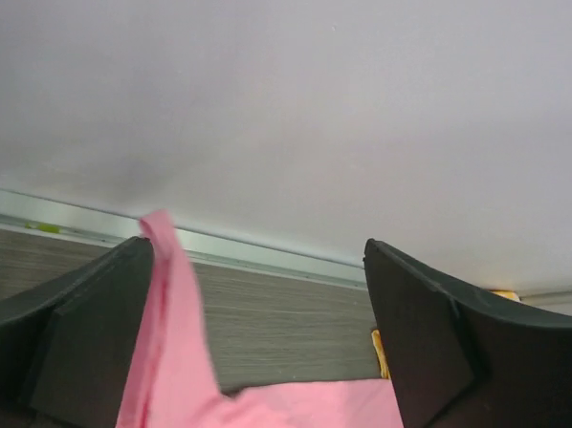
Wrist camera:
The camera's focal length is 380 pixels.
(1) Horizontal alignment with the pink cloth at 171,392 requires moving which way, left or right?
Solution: Left.
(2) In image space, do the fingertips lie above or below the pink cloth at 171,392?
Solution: Above.
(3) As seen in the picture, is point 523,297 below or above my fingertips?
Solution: Below.
